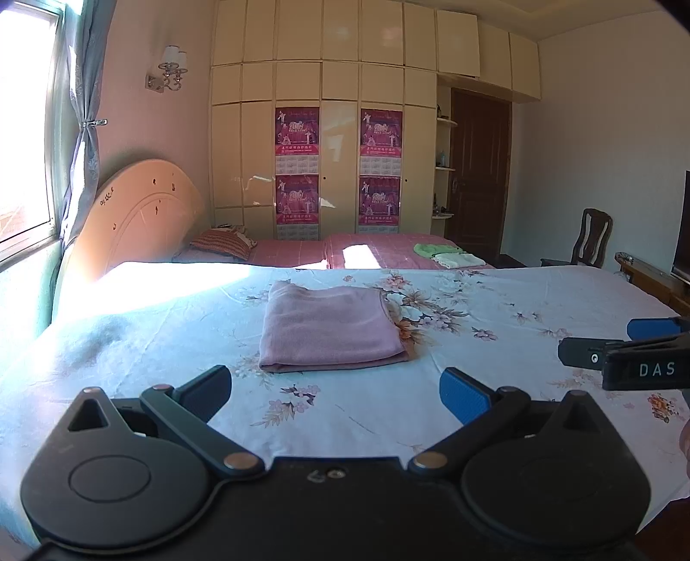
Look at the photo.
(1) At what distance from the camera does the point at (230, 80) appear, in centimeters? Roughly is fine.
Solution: 224 centimeters.
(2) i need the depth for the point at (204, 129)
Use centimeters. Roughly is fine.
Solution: 229 centimeters.
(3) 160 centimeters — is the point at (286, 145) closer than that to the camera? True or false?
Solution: False.
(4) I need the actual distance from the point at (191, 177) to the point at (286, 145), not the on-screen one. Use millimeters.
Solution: 885 millimeters.
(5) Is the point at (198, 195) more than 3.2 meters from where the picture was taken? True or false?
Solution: False.
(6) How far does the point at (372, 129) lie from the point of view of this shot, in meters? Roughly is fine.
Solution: 2.58 meters.
